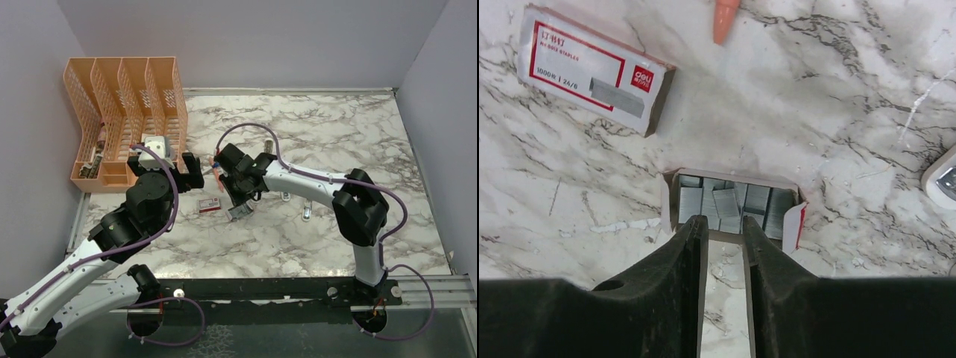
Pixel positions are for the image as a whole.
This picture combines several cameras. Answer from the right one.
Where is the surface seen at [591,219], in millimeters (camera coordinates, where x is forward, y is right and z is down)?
(215, -82, 27)

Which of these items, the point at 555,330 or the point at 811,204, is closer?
the point at 555,330

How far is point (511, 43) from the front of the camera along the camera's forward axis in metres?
0.173

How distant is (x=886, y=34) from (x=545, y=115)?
18.4 cm

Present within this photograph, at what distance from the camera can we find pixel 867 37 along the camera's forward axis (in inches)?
5.79

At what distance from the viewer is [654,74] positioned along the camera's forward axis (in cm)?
15.2

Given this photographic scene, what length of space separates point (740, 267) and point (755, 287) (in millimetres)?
145

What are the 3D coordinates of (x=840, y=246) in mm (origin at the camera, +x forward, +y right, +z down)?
(198, 77, 42)

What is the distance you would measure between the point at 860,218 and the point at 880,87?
0.076 meters

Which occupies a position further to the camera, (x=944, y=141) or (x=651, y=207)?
(x=651, y=207)

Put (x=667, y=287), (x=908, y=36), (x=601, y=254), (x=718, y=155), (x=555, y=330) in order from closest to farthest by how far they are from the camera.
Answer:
1. (x=555, y=330)
2. (x=667, y=287)
3. (x=908, y=36)
4. (x=718, y=155)
5. (x=601, y=254)

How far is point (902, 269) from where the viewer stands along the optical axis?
0.653 feet

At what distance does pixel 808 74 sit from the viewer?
0.518 ft

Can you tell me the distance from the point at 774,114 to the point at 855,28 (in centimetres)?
5.5

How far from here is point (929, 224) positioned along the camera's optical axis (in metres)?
0.183

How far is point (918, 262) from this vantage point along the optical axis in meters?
0.195

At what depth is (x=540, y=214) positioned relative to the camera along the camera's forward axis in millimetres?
219
